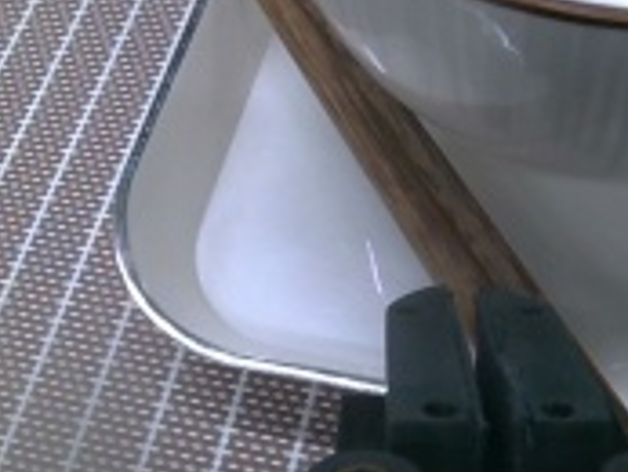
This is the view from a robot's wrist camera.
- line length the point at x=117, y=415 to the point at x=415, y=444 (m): 0.080
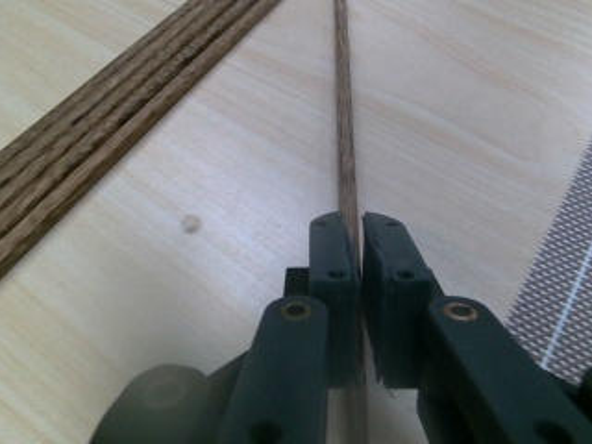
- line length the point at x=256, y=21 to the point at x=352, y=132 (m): 0.067
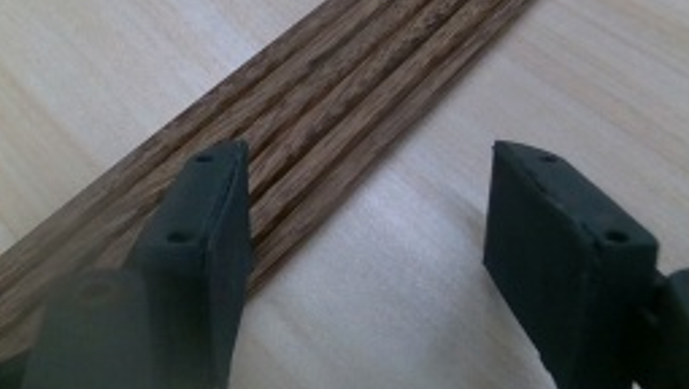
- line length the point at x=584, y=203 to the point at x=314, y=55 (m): 0.073
